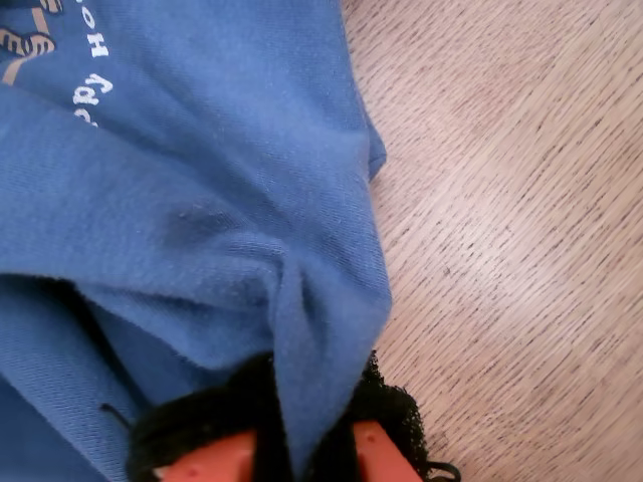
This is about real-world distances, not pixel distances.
Input: Next, the distance between the spot at <529, 424> and the spot at <569, 161>. Reply in plain English.
Output: The Euclidean distance from the spot at <529, 424> to the spot at <569, 161> measures 0.098 m.
Input: what depth is the spot at <466, 52> at
Reply in plain English.
Output: In this image, the depth of the spot at <466, 52> is roughly 0.132 m.
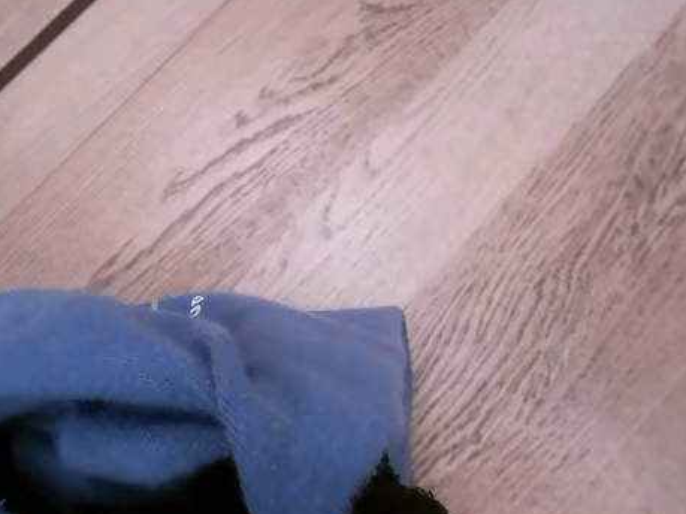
Input: Next, the distance between the spot at <493, 326> and the spot at <359, 106>. Reply in plain English.
Output: The Euclidean distance from the spot at <493, 326> to the spot at <359, 106> measures 0.137 m.
Input: what depth is the spot at <493, 326> at
Reply in plain English.
Output: In this image, the depth of the spot at <493, 326> is roughly 0.258 m.
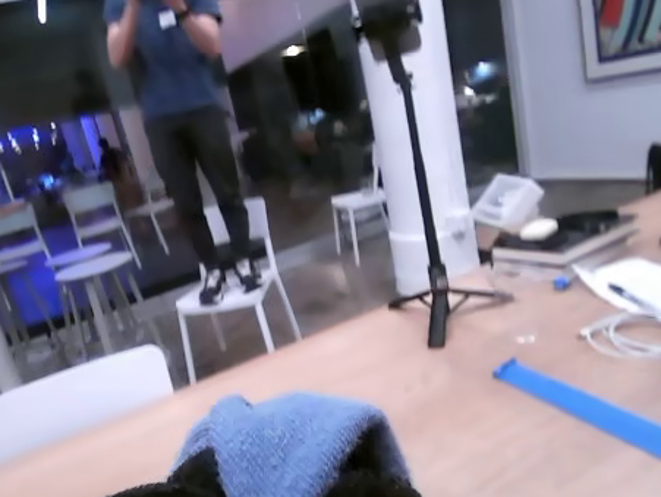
Input: Next, the distance between the spot at <604, 103> and the spot at <6, 94>. Reply in plain English.
Output: The Euclidean distance from the spot at <604, 103> to the spot at <6, 94> measures 4.001 m.
Input: what depth is the spot at <359, 170> at
Reply in plain English.
Output: In this image, the depth of the spot at <359, 170> is roughly 4.089 m.
